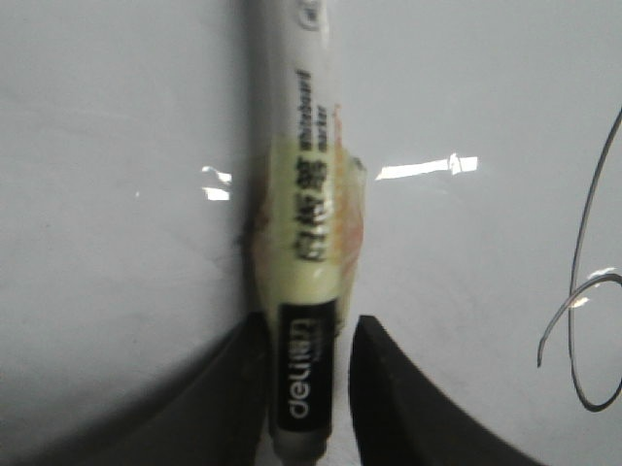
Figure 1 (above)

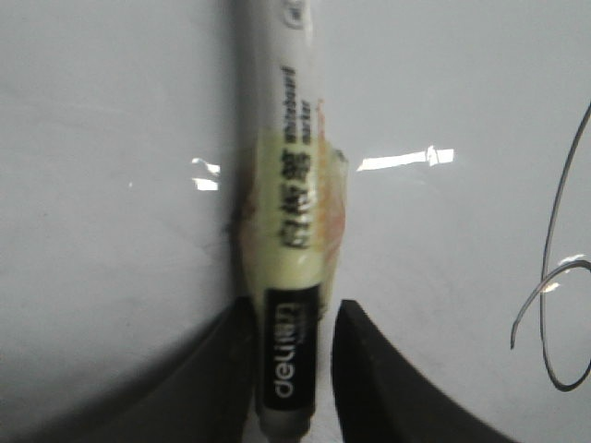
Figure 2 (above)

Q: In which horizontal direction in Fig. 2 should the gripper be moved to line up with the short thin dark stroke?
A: right
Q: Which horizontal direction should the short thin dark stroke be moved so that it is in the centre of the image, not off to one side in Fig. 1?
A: left
